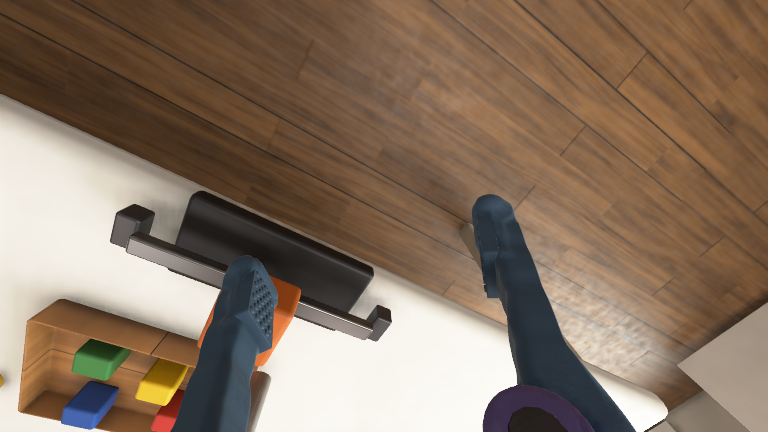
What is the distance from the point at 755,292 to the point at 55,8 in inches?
127.21

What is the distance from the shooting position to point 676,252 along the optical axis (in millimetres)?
1332

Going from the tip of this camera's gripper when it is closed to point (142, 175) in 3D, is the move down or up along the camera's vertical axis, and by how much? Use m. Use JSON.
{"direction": "up", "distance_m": 0.057}

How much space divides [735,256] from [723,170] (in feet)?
1.793

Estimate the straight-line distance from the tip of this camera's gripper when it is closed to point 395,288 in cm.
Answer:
23.0

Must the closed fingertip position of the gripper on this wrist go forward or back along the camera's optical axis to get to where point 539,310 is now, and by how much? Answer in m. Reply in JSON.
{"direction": "back", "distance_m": 0.065}

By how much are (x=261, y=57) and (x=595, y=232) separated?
1539mm

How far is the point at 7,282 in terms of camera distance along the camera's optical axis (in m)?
0.304

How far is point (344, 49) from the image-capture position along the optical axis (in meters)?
0.894

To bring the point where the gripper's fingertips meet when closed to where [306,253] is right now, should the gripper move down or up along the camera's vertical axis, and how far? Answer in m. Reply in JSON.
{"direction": "down", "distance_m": 0.023}

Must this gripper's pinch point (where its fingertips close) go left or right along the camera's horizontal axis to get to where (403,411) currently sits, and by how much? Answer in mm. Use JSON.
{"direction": "right", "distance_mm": 39}

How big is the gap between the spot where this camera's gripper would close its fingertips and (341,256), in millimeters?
173

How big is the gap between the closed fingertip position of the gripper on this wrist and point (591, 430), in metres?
0.101

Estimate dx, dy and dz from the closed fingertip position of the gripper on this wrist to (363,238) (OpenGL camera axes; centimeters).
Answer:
(-8.3, -8.2, -106.5)

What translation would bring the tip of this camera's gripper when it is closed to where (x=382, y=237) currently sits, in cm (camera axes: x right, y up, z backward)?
(0.1, -7.8, -106.8)

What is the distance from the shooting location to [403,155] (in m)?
1.053

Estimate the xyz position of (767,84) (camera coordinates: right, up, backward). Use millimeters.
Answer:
(1430, 490, -1017)

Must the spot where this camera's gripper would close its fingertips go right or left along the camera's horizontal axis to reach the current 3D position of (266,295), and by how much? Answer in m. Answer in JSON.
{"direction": "left", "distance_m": 0.046}

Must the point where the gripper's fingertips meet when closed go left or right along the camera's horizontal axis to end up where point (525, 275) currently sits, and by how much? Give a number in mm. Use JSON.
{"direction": "right", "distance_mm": 50}

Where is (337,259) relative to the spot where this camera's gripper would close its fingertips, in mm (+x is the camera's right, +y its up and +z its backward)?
(-43, -31, -160)
